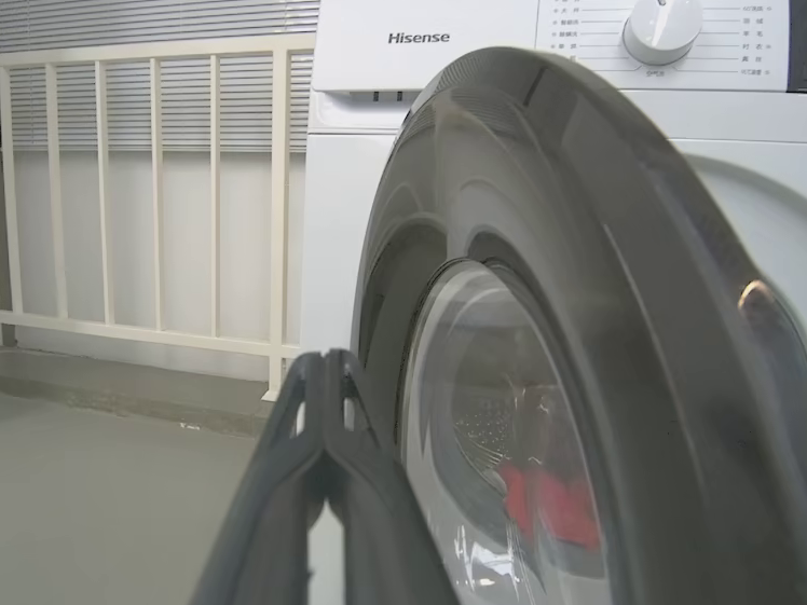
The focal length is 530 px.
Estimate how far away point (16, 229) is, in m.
1.343
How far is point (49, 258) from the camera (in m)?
1.355
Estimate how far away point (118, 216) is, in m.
1.277
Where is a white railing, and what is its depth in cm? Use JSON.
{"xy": [276, 45], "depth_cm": 103.0}
